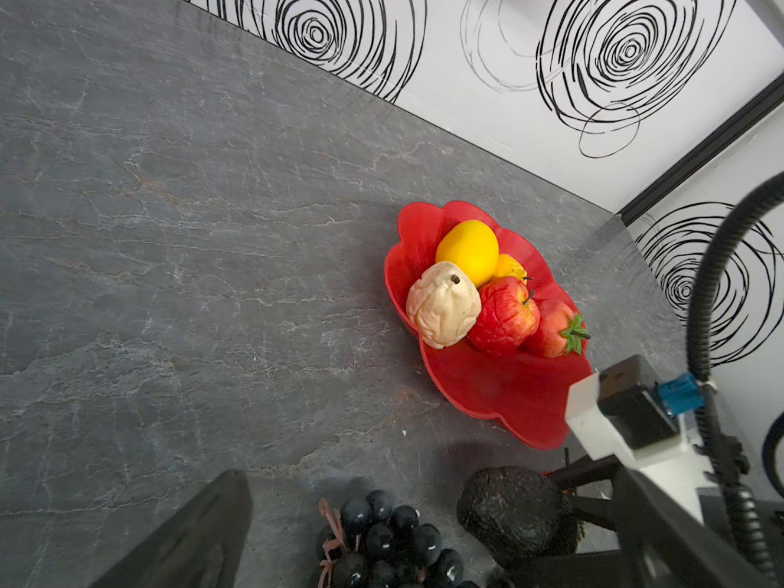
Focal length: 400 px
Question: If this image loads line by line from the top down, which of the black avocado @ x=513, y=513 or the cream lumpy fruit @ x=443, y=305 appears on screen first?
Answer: The cream lumpy fruit.

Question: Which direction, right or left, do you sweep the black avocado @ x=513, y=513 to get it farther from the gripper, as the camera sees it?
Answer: Right.

